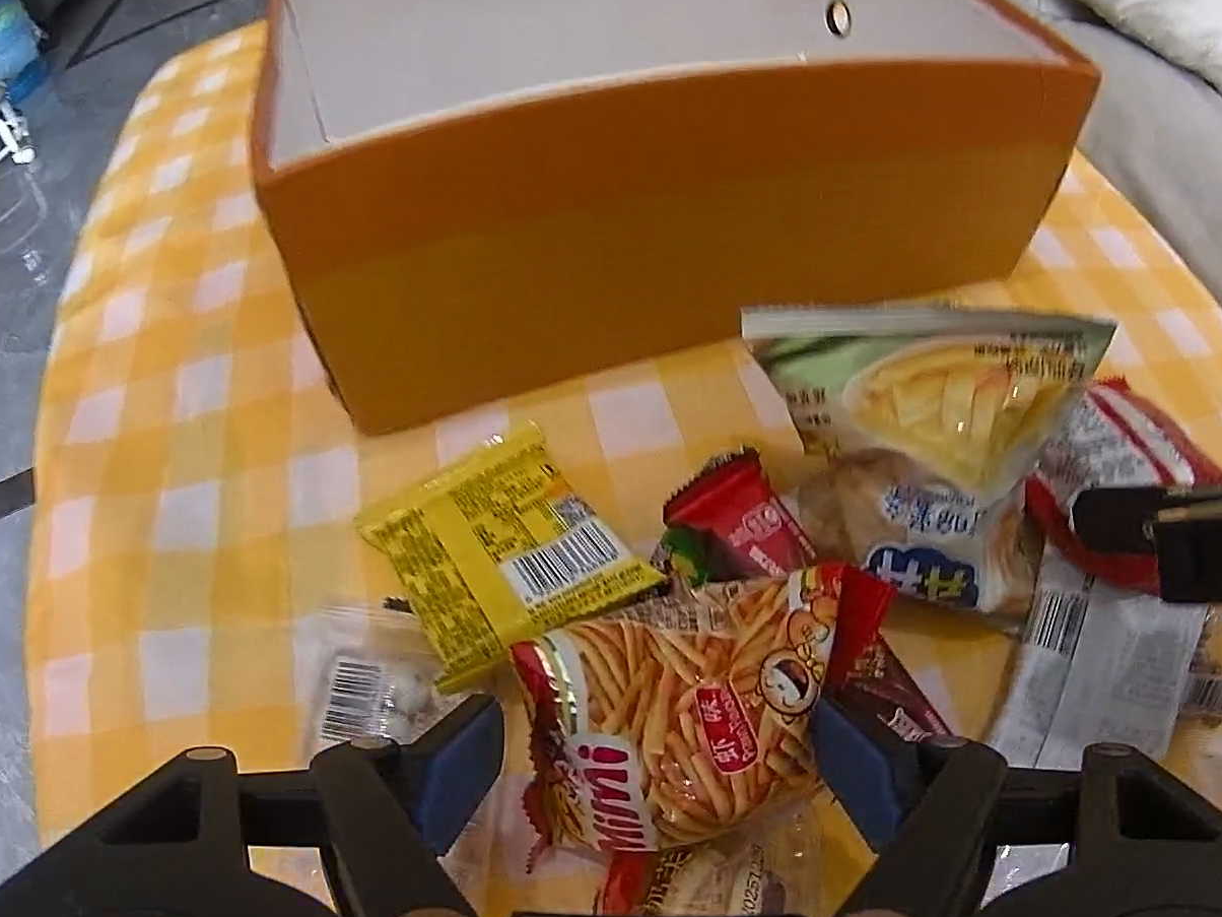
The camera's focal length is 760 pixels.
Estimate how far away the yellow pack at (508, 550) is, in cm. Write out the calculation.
Real span ≈ 5.8 cm
Edge pixels: (412, 602), (589, 507)
Apparent span = sqrt((589 - 412)^2 + (602 - 507)^2) = 201 px
Depth = focal length * real span / apparent span = 760 * 5.8 / 201 = 21.9 cm
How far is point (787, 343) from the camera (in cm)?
20.5
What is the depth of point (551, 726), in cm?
14.6
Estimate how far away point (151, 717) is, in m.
0.199
